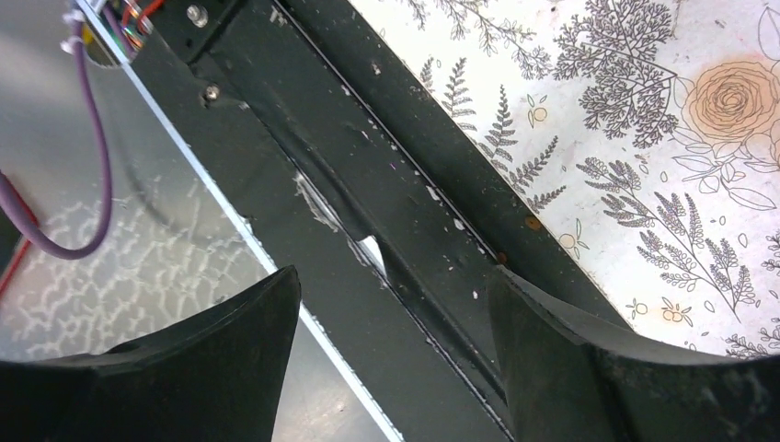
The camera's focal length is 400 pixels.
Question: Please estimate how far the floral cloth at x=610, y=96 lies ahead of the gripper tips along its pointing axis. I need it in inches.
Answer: Approx. 4.2 inches.

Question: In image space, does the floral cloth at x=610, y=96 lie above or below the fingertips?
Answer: In the picture, the floral cloth at x=610, y=96 is above the fingertips.

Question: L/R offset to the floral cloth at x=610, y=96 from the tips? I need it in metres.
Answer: Best guess: 0.117 metres right.

